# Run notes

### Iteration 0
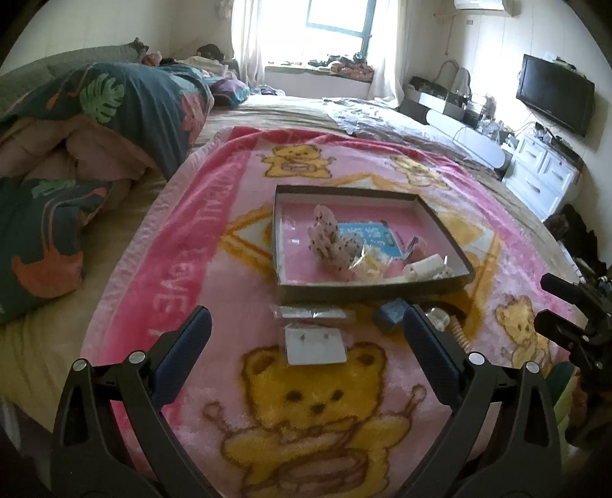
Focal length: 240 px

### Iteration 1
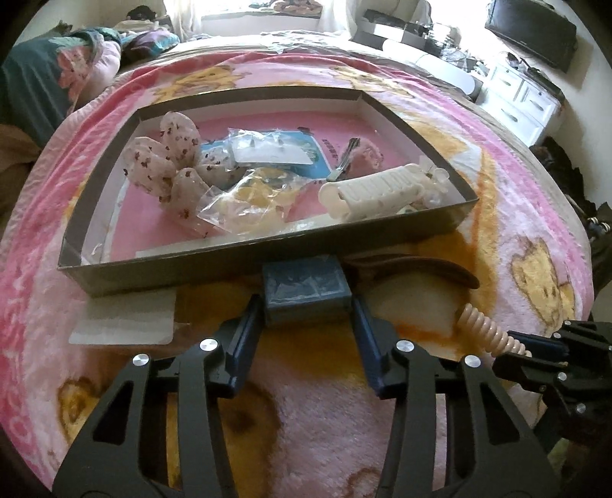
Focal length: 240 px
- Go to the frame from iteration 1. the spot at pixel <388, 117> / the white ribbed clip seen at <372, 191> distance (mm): 174
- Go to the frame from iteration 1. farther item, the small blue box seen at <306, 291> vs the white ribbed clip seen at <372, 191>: white ribbed clip
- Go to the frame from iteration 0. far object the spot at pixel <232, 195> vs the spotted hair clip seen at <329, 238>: spot at pixel <232, 195>
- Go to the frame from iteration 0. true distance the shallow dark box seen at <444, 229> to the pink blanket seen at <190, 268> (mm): 431
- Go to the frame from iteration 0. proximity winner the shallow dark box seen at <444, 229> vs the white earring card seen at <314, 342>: white earring card
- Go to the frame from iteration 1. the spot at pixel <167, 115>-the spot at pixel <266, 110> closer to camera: spot at pixel <167, 115>
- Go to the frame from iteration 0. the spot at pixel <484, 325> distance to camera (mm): 267
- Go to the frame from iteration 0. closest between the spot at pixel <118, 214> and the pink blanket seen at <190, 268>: pink blanket seen at <190, 268>
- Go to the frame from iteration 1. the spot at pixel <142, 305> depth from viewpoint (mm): 101
